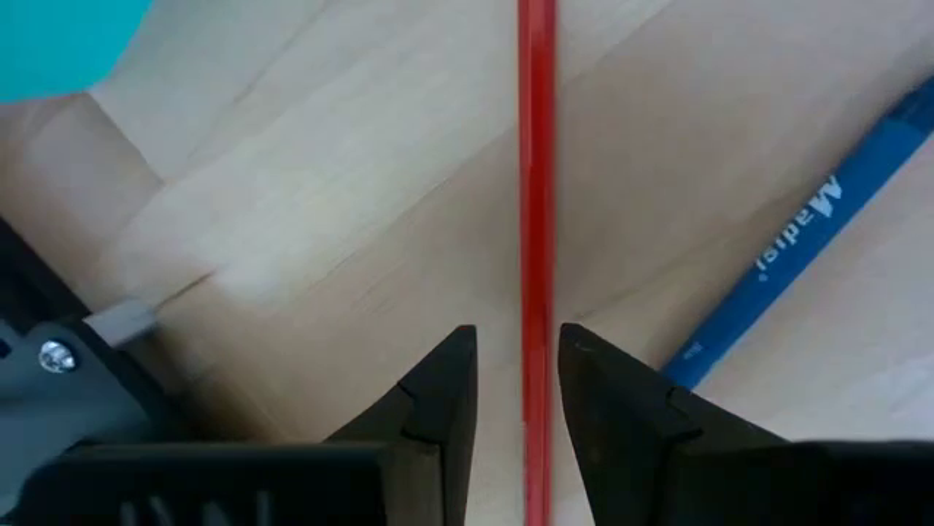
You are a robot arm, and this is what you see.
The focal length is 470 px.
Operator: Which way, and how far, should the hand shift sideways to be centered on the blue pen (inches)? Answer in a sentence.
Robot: For the fingers to line up with the blue pen, the hand should shift 2.3 inches right.
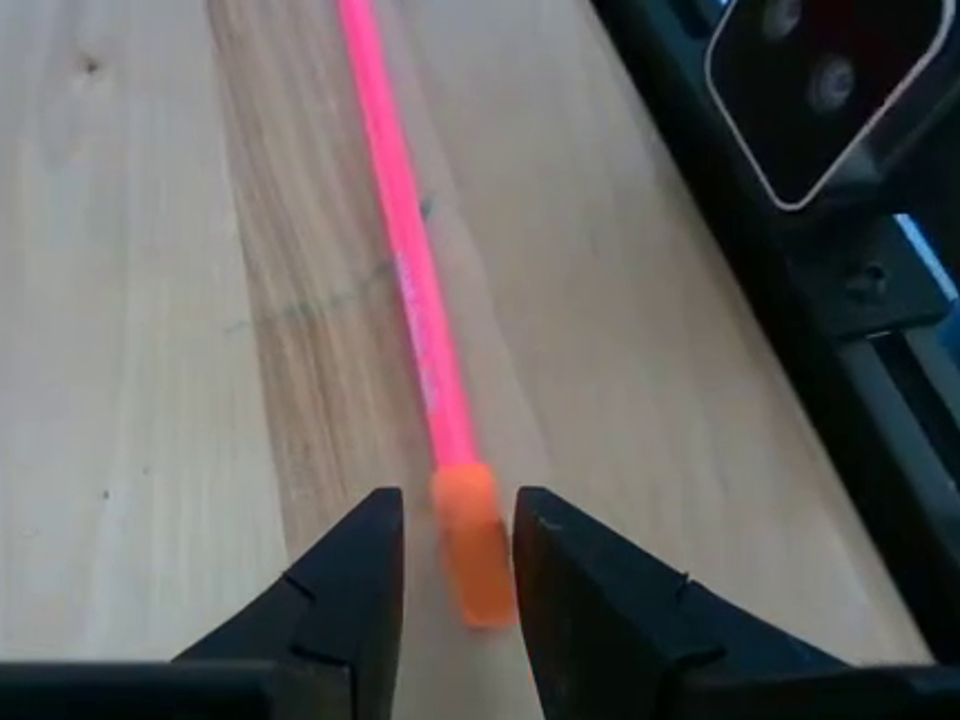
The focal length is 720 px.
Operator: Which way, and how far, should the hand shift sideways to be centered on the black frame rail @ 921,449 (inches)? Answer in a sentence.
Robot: For the fingers to line up with the black frame rail @ 921,449, the hand should shift 3.2 inches right.
